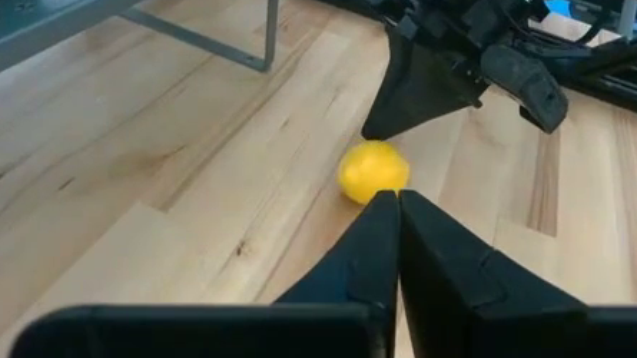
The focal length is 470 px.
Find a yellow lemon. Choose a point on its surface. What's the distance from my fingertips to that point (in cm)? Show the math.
Where the fingertips would meet: at (403, 210), depth ~ 11.0 cm
Yellow lemon: at (375, 166), depth ~ 30.0 cm
Ahead = object depth - fingertip depth = 30.0 - 11.0 = 19.0 cm
Right of the fingertips ~ -0.1 cm
Down from the fingertips ~ 0.5 cm
Total distance = sqrt(ahead**2 + right**2 + down**2) = sqrt(19.0**2 + (-0.1)**2 + 0.5**2) = 19.0 cm
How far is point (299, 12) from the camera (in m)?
0.505
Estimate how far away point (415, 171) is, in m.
0.354
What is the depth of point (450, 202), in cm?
33.6
